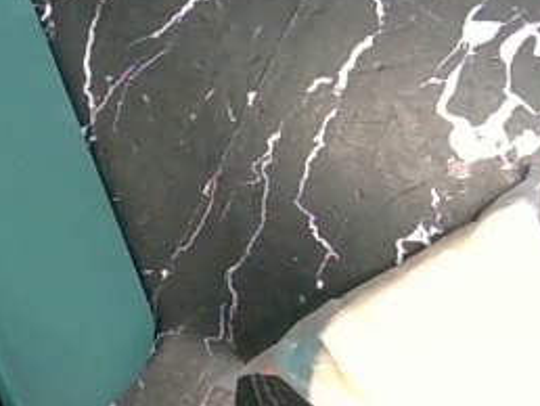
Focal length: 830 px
The camera sees the point at (49,109) at a depth of 0.225 m.
The camera sees the point at (32,275) at a depth of 0.163 m.
The distance from the camera to the point at (442,325) is 0.225 m.
